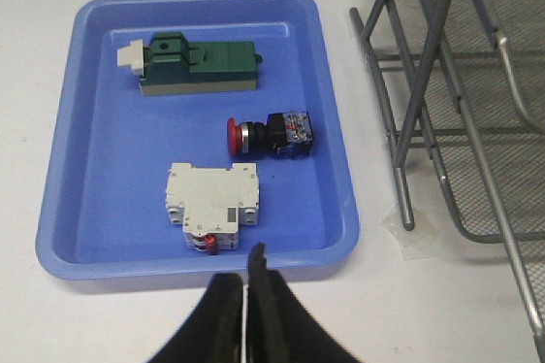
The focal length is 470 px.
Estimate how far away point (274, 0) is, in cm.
52.6
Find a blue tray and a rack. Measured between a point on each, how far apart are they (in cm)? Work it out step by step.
Blue tray: pixel (104, 226), depth: about 41.7 cm
Rack: pixel (472, 136), depth: about 30.6 cm
Offset in the image plane: about 27.6 cm
Depth offset = 41.7 - 30.6 = 11.1 cm
Distance = sqrt(offset in the image plane^2 + depth offset^2) = sqrt(27.6^2 + 11.1^2) = 29.7 cm
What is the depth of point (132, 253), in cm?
40.4
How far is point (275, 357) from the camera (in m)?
0.075
